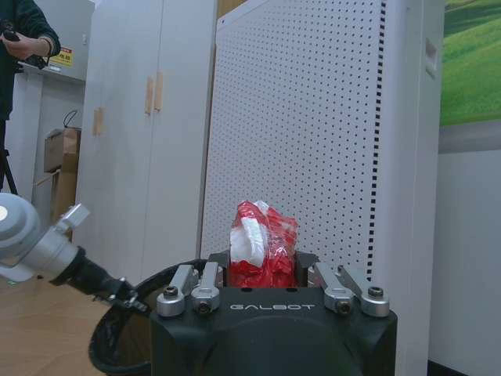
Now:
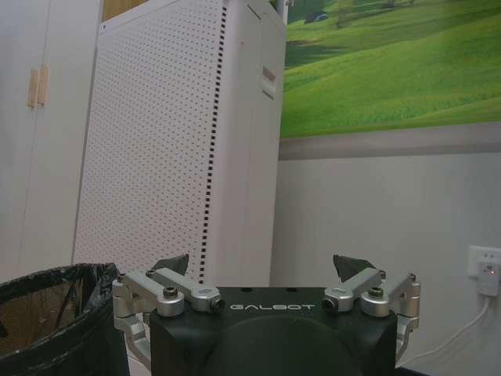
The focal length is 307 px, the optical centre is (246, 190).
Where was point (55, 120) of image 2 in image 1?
[176, 120]
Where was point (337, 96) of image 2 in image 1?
out of view
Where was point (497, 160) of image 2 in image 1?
out of view
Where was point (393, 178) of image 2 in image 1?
out of view
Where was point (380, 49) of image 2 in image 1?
out of view
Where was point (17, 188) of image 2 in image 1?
[139, 189]
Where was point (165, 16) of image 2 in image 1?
out of view
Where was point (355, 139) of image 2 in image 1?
out of view
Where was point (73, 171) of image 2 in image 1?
[196, 171]
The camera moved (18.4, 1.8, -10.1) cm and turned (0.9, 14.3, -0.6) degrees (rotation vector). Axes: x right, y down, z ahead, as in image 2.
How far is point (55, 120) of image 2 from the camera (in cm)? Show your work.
In image 1: (176, 120)
Lens distortion: small
Without the rotation = (176, 120) rotated by (-0.9, -14.3, 0.6) degrees = (90, 117)
Shift in x = 90 - 55 = 35 px
Pixels from centre = 90 - 246 = -156 px
Depth = (focal length * move right - pixels from centre * move ahead) / shift = (307 * 18.4 - (-156) * (-10.1)) / 35 = (5648.8 - 1575.6) / 35 = 4073.2 / 35 = 116.4 cm
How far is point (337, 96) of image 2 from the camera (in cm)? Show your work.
In image 1: out of view, so can't triangulate
Depth: about 107.5 cm
